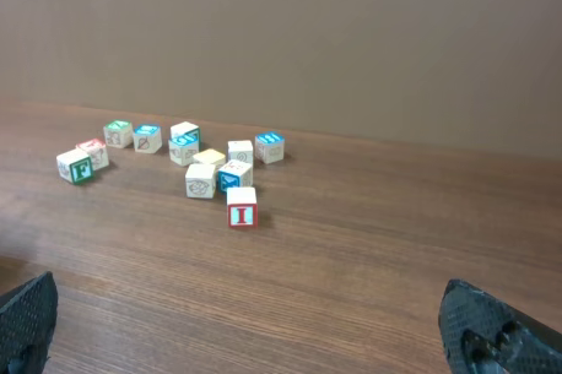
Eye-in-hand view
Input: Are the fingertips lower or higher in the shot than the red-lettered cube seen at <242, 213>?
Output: lower
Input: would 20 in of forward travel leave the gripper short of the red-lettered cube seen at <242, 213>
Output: no
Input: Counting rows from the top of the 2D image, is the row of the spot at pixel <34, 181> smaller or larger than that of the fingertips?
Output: smaller
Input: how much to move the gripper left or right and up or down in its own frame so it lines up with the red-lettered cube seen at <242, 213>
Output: left by 0.3 in, down by 6.1 in
